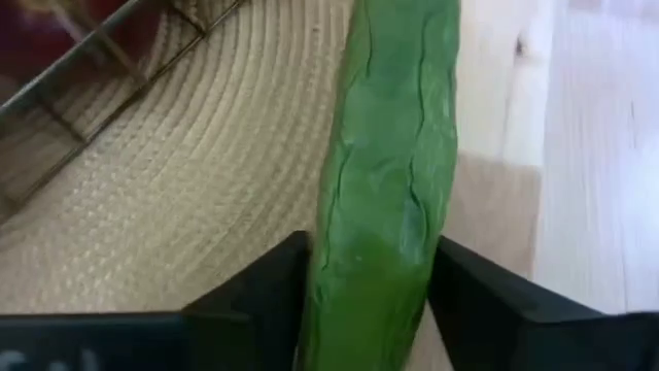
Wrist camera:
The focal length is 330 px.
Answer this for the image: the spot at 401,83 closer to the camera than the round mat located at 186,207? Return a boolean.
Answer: true
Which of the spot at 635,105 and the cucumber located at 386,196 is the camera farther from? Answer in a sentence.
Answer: Measured from the camera, the farther of the spot at 635,105 and the cucumber located at 386,196 is the spot at 635,105.
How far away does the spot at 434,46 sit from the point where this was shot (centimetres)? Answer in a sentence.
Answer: From where the picture was taken, the spot at 434,46 is about 8.4 centimetres away.
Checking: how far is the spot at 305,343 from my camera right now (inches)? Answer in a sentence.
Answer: The camera sees the spot at 305,343 at a depth of 3.2 inches.
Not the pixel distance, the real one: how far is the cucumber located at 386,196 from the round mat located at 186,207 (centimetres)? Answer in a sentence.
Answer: The distance separating the cucumber located at 386,196 and the round mat located at 186,207 is roughly 7.1 centimetres.
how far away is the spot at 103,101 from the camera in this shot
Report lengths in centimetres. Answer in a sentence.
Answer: From where the picture was taken, the spot at 103,101 is about 11.8 centimetres away.
